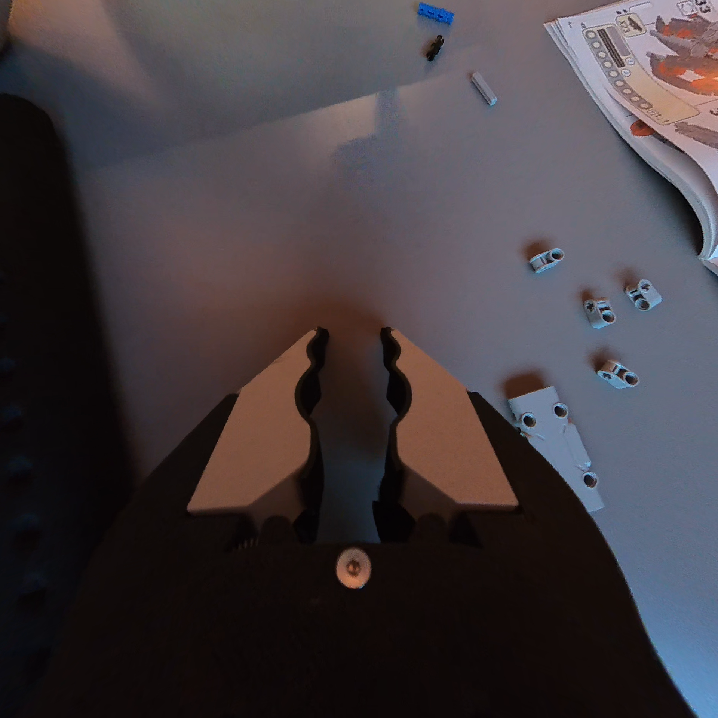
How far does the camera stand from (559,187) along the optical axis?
0.575 feet

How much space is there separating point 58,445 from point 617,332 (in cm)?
26.5

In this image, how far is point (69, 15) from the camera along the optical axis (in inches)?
7.68

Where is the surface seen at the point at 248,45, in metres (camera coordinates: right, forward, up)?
(-0.071, 0.193, 0.201)

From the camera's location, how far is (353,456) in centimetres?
14.4

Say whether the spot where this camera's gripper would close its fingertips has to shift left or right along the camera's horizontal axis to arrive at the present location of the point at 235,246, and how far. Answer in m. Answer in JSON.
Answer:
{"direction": "left", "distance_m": 0.066}

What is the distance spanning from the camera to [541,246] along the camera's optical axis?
0.550 feet

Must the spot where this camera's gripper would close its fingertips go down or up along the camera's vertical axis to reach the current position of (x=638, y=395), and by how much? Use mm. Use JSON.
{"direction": "down", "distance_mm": 32}

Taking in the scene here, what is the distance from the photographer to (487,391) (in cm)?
15.1

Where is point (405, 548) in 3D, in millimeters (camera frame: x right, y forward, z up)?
(8, 53, -33)

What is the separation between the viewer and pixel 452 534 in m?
0.067

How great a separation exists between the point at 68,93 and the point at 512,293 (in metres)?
0.288

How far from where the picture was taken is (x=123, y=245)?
0.163 metres

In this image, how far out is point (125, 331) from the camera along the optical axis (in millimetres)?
153

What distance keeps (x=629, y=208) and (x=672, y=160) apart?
0.030 metres

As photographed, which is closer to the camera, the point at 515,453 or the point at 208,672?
the point at 208,672

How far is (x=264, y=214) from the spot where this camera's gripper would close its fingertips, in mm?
86

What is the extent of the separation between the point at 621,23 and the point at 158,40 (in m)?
0.302

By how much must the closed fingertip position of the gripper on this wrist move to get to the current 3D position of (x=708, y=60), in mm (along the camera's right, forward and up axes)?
(222, 37, 175)

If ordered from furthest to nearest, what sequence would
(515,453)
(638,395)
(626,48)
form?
(626,48), (638,395), (515,453)

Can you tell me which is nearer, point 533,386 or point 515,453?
point 515,453

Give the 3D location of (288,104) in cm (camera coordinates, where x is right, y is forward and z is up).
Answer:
(-4.3, 18.4, 15.6)

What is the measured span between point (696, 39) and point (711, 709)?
36.8 cm

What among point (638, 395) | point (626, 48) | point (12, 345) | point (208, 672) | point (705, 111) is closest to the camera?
point (208, 672)

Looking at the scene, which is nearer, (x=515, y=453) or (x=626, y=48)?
(x=515, y=453)

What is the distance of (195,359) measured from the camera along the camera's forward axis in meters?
0.151

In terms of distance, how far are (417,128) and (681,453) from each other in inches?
8.83
